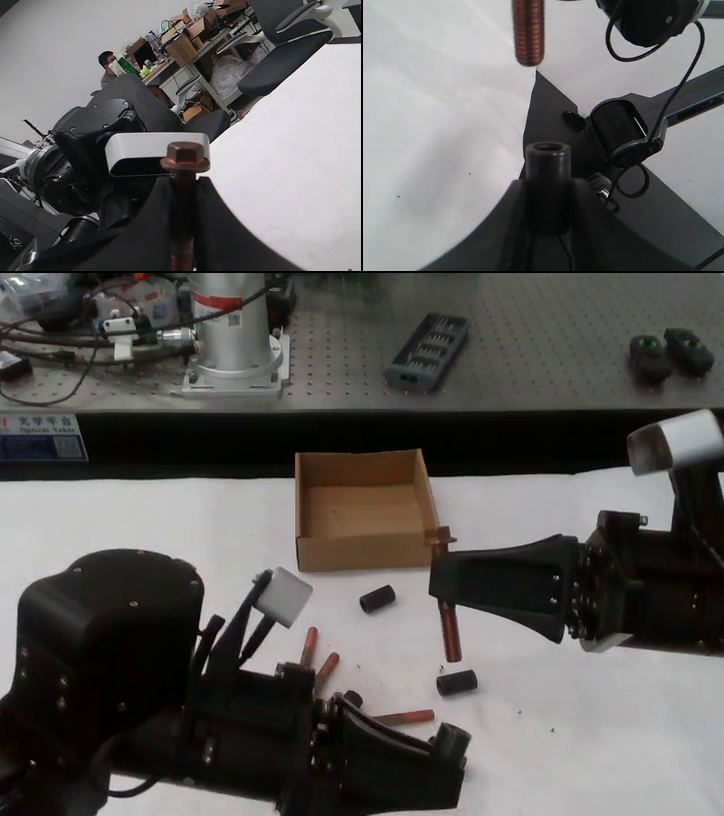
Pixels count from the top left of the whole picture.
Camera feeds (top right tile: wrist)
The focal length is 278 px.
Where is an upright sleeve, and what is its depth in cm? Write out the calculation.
Position in the image: (548, 176)
Opposite edges: (547, 142), (547, 235)
Size in pixels = 235 - 142 = 93 px
True size ≈ 3.6 cm
Depth = focal length · true size / size in pixels = 278 · 3.6 / 93 = 10.8 cm
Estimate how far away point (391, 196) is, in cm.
25.5
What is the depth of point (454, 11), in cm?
57.6
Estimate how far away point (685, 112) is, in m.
0.41
